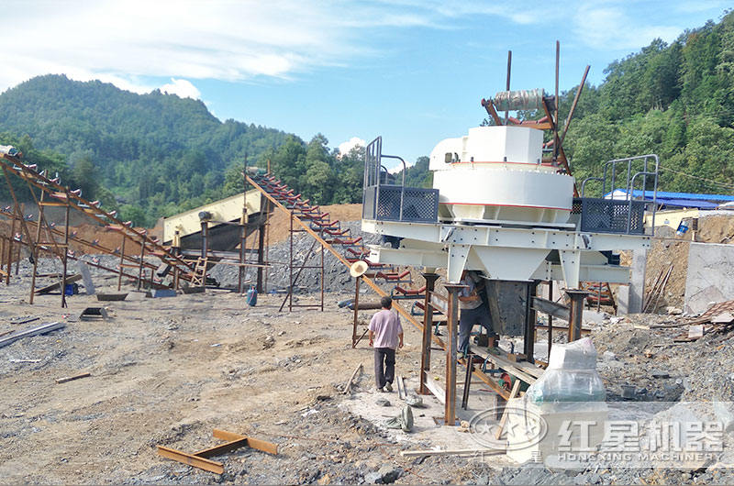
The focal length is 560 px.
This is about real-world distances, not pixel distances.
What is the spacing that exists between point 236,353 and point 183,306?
6.64 m

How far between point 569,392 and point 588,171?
3641 cm

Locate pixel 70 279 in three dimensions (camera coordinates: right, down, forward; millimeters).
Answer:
(-9908, 1210, 18641)

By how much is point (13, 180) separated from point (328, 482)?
50.9 meters

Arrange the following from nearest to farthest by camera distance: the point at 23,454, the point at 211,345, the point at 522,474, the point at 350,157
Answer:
the point at 522,474 < the point at 23,454 < the point at 211,345 < the point at 350,157

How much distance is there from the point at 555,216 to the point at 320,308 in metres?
12.1

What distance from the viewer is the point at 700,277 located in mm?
15266

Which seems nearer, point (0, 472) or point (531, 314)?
point (0, 472)

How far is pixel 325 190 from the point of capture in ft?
153

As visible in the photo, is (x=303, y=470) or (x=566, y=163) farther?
(x=566, y=163)

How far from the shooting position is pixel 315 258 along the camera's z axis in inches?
1014

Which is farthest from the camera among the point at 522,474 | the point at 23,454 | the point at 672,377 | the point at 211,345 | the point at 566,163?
the point at 211,345

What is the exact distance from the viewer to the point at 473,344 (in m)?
8.59

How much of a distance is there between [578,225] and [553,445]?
285 cm

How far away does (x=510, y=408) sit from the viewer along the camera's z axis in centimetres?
627

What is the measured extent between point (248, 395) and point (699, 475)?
641 cm

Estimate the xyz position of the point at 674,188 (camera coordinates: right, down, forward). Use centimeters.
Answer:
(1967, -349, 3569)

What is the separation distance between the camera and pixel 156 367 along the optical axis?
11102 millimetres

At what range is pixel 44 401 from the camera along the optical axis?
346 inches

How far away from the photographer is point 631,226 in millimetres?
7020

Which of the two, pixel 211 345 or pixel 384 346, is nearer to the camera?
pixel 384 346

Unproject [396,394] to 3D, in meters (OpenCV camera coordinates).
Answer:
(0.45, 2.31, 8.49)

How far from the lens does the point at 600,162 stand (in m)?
39.5
